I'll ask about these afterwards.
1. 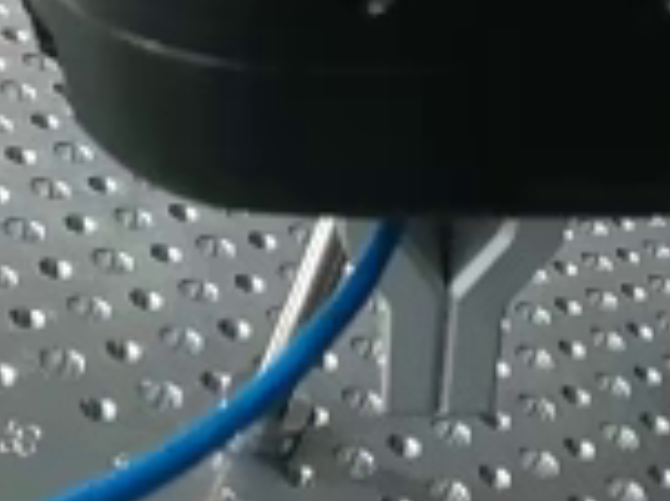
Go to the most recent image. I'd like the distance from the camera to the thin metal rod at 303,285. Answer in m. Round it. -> 0.24
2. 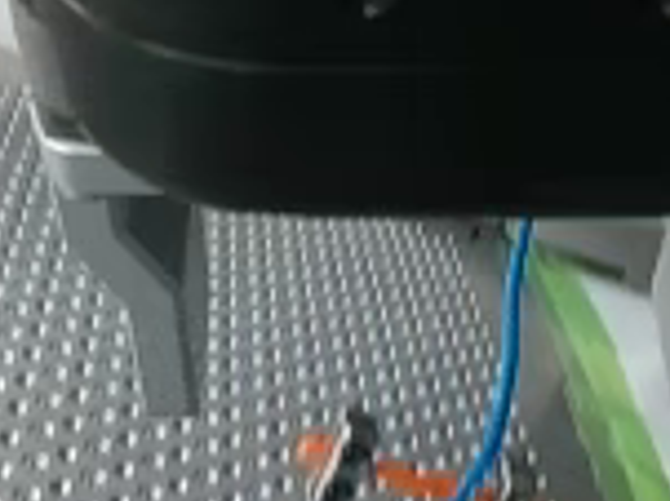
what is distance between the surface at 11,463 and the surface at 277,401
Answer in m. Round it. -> 0.14
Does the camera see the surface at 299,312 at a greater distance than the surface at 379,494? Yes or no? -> yes
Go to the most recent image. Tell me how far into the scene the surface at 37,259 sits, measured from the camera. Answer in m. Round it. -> 0.58
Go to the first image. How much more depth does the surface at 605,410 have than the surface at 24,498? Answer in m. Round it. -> 0.08
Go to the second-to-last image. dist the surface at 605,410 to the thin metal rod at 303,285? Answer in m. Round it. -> 0.10
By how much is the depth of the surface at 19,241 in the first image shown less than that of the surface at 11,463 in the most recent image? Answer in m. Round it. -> 0.15
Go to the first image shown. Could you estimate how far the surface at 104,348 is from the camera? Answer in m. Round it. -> 0.27
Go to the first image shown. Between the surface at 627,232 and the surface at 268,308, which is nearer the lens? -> surface at 268,308
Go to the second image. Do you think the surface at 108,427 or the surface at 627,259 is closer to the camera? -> surface at 108,427
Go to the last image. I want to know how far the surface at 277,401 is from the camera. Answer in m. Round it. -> 0.55
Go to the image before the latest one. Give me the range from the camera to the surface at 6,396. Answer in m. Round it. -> 0.25
